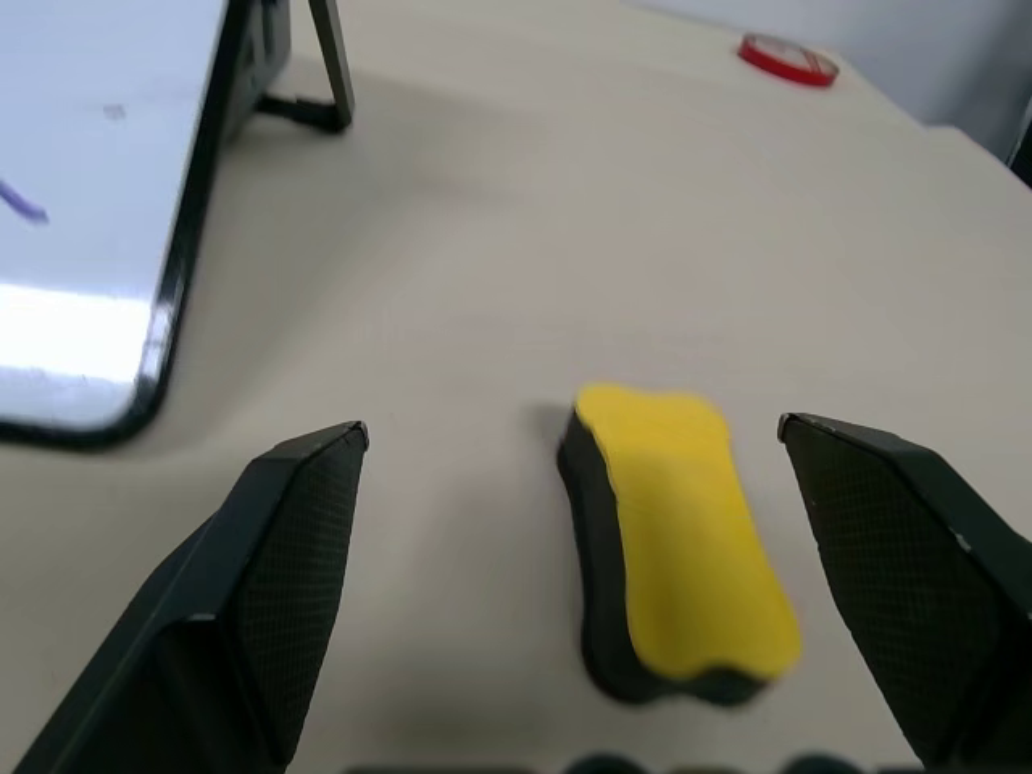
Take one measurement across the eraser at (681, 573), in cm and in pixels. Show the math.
Actual size ≈ 7.3 cm
Endpoints: (657, 393), (698, 697)
Size in the image = √((698 - 657)² + (697 - 393)²) = 307 px
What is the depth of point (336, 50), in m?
0.206
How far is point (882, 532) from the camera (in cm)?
7.6
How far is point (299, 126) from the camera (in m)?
0.252
